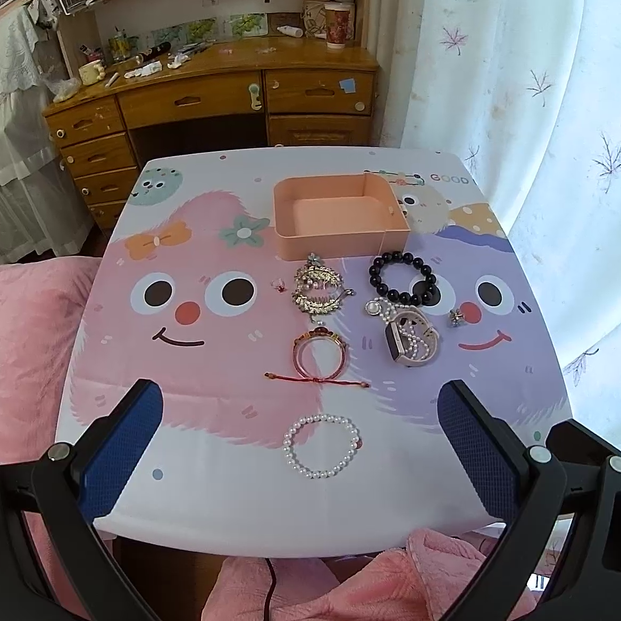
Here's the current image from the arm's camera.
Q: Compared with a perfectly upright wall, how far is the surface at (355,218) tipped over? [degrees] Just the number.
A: 89
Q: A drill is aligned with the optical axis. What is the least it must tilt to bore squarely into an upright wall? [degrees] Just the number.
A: 59
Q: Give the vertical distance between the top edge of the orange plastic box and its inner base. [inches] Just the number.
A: 1.8
